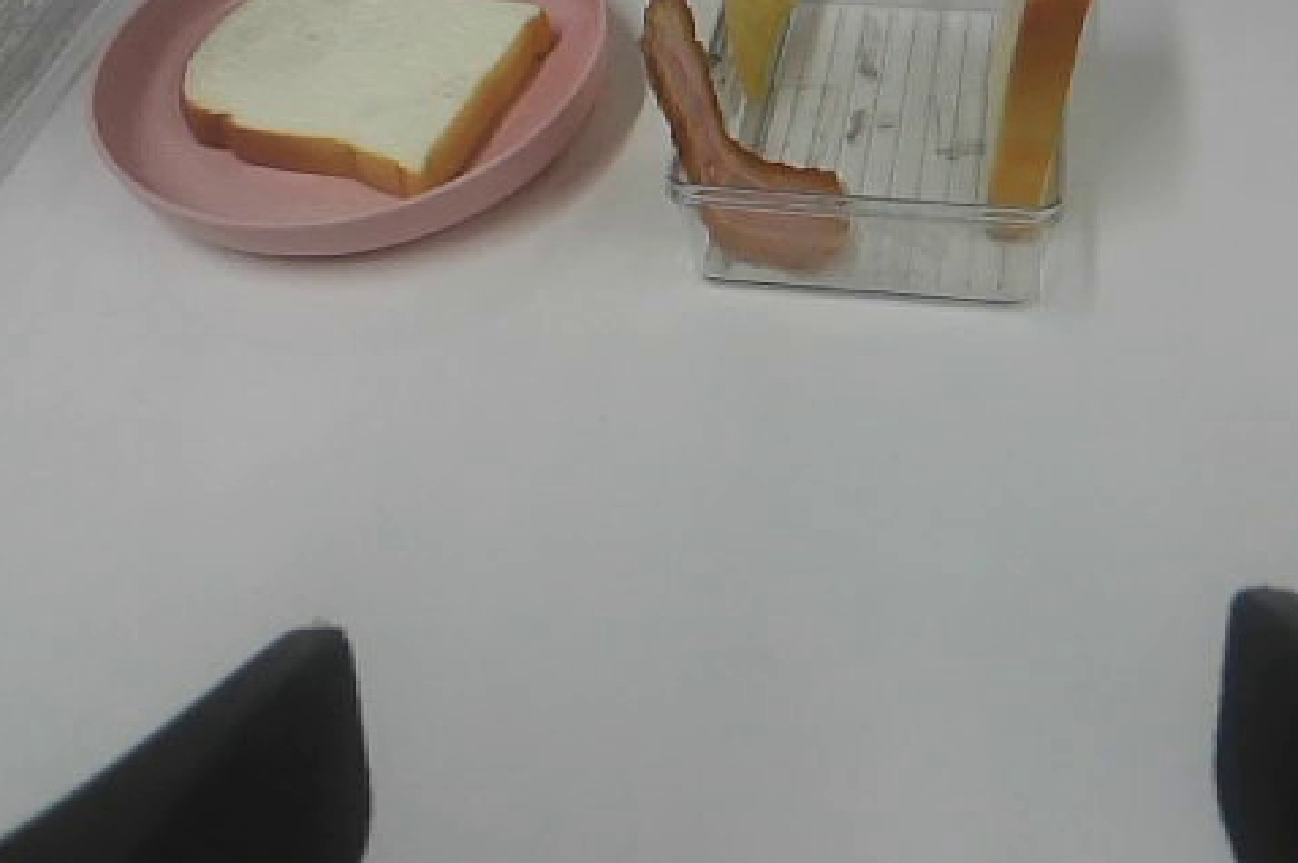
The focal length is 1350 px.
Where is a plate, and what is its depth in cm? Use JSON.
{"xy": [229, 202], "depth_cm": 52.3}
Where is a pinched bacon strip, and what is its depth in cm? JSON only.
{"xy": [802, 242], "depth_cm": 46.6}
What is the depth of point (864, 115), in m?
0.55
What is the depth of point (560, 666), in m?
0.39
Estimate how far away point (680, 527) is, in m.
0.42
